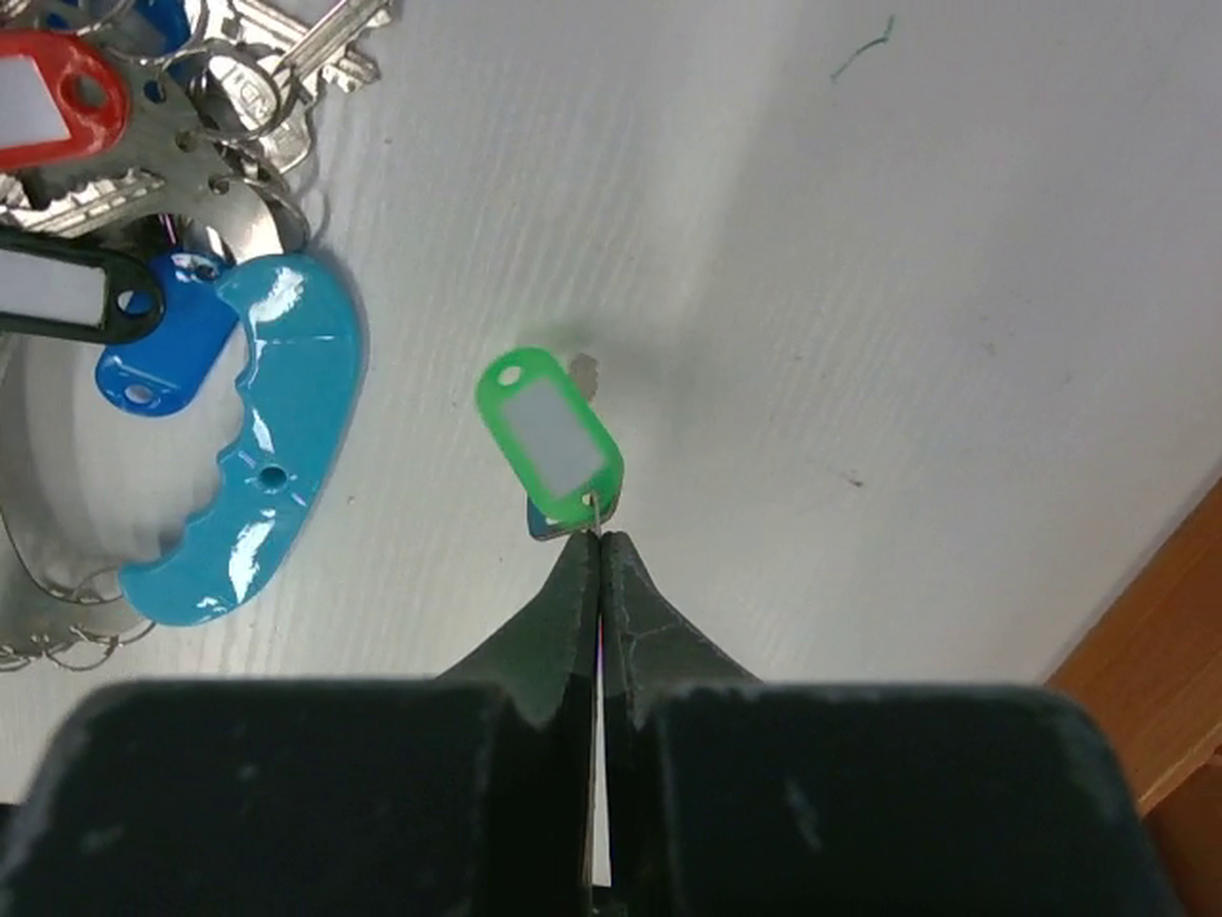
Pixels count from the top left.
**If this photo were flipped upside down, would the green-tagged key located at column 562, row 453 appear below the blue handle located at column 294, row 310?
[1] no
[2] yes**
[1]

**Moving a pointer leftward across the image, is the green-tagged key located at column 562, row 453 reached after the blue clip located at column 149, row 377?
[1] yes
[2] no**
[2]

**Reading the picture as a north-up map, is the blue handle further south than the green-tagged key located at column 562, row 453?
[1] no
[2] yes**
[1]

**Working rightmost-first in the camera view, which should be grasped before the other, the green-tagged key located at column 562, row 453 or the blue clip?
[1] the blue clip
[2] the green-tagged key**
[2]

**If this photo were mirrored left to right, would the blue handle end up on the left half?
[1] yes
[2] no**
[2]

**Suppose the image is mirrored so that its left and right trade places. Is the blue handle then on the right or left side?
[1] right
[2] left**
[1]

